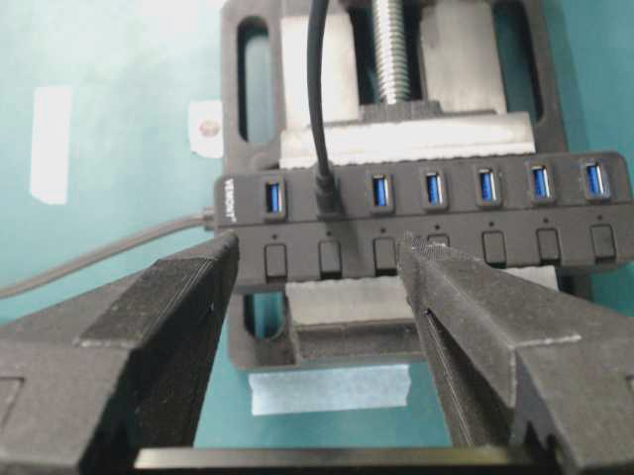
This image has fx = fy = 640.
<question>In this picture, how far from the camera is the USB @ [324, 203]?</question>
<answer>239 millimeters.</answer>
<question>Answer this for the image: point [500, 155] closer to the camera than point [153, 259]?</question>
<answer>yes</answer>
<question>How much distance separates the camera from point [305, 325]?</question>
<answer>240 millimeters, roughly.</answer>
<question>Please tell me the depth of point [438, 216] as seen from the camera.</question>
<answer>It's roughly 247 millimeters from the lens.</answer>
